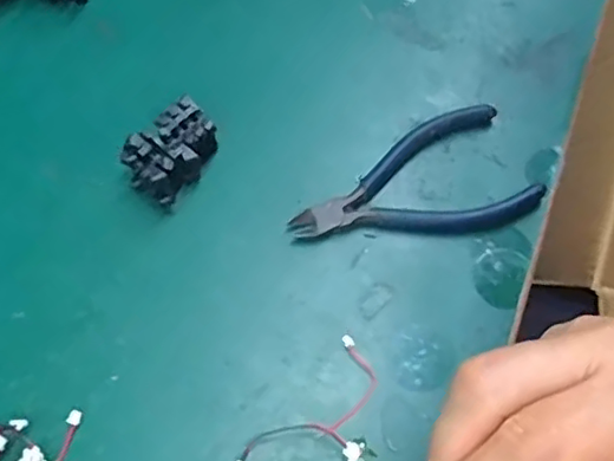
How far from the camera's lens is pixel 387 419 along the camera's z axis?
28.4 centimetres

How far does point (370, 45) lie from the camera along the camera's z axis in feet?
1.20

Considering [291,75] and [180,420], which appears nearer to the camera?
[180,420]

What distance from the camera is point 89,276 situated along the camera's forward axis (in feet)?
1.01

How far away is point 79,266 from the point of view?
30.9 cm

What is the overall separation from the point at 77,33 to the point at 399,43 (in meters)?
0.17

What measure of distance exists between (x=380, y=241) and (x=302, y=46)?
11.9cm

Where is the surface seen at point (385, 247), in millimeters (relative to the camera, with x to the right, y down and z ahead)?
(37, 8, 316)

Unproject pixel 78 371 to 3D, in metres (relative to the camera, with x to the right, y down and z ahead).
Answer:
(-0.091, 0.057, 0.290)

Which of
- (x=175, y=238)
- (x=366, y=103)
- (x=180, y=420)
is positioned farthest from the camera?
(x=366, y=103)

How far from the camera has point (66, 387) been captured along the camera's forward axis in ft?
0.94

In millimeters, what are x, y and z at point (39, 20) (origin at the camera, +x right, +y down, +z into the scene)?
(-136, -108, 376)

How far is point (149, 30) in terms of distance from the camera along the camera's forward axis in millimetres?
370

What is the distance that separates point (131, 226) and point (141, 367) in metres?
0.06

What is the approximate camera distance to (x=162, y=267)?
0.31 m

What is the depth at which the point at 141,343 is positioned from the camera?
29.5cm

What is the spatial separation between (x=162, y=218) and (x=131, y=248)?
2.0cm

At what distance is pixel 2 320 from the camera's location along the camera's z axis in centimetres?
30.1

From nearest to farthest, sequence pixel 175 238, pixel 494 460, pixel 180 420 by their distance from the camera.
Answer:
pixel 494 460 → pixel 180 420 → pixel 175 238

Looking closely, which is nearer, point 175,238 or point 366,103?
point 175,238

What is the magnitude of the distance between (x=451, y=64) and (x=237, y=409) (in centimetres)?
20.8

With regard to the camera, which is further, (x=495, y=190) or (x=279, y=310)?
(x=495, y=190)

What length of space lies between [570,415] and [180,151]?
20.1 cm
